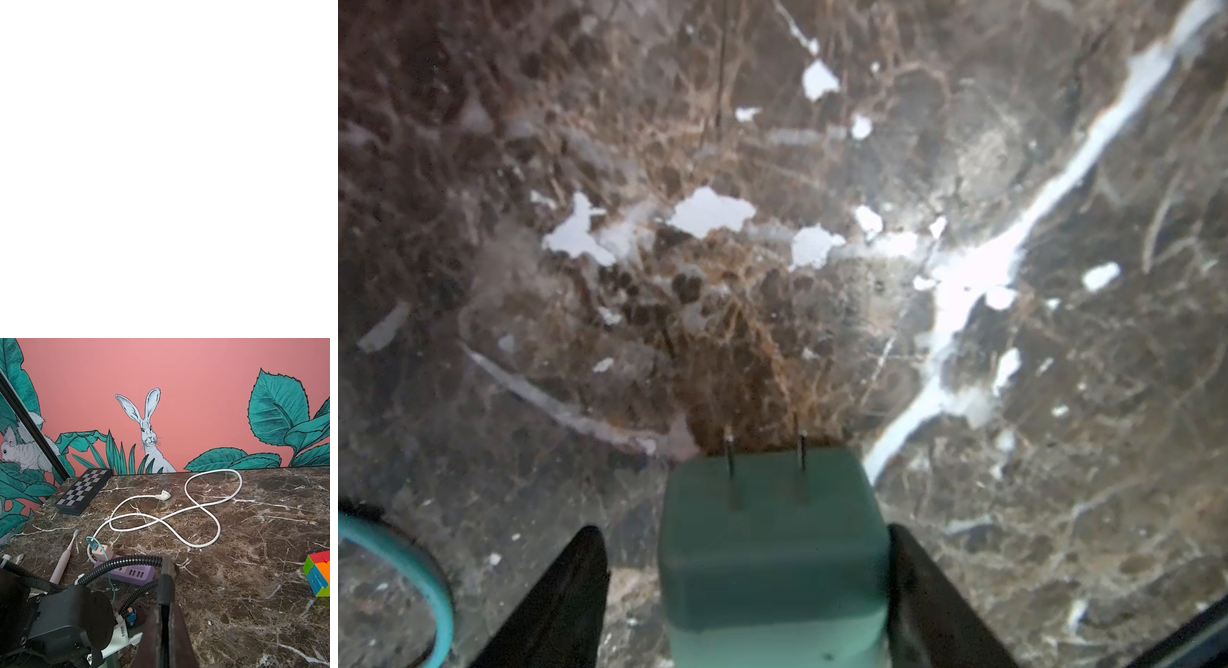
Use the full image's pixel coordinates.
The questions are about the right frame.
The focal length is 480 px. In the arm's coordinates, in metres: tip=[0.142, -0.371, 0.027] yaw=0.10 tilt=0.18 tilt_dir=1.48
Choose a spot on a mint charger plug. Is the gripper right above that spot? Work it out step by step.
Mint charger plug: at (771, 588)
Spot straight below the gripper: (739, 550)
Gap right in the picture ≈ 0.004 m
Gap up in the picture ≈ 0.005 m (measured parallel to the ground, though from here the point appears below the landing spot)
Picture right, in the arm's axes = (cos(yaw), sin(yaw)) = (cos(0.10), sin(0.10)) = (0.995, 0.100)
Picture up, in the arm's axes = (-sin(yaw), cos(yaw)) = (-0.100, 0.995)
Move = gap right * picture right + gap up * picture up = 0.004 * (0.995, 0.100) + 0.005 * (-0.100, 0.995) = (0.003, 0.005) m
Goal = tip + move = (0.142, -0.371) + (0.003, 0.005) = (0.145, -0.366) m
Distance to move = sqrt(0.003^2 + 0.005^2) = 0.006 m
Lined up (within 0.02 m)? 0.006 < 0.02, so yes
